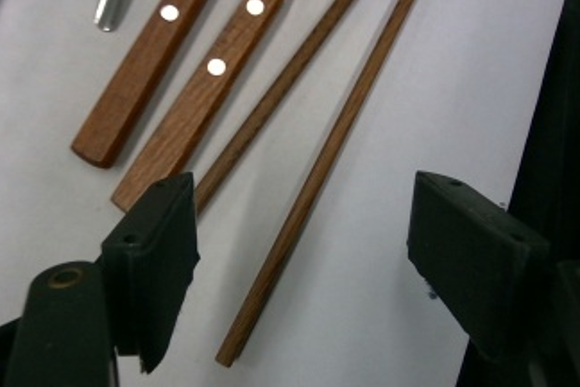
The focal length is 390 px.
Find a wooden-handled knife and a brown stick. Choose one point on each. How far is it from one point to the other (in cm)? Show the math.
Wooden-handled knife: pixel (176, 138), depth ≈ 13.8 cm
Brown stick: pixel (281, 251), depth ≈ 14.2 cm
Gap in the image plane ≈ 5.5 cm
Depth gap = 14.2 - 13.8 = 0.4 cm
Distance = sqrt(gap in the image plane^2 + depth gap^2) = sqrt(5.5^2 + 0.4^2) = 5.5 cm
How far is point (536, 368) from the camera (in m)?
0.067
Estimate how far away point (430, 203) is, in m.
0.095
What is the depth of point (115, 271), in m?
0.066
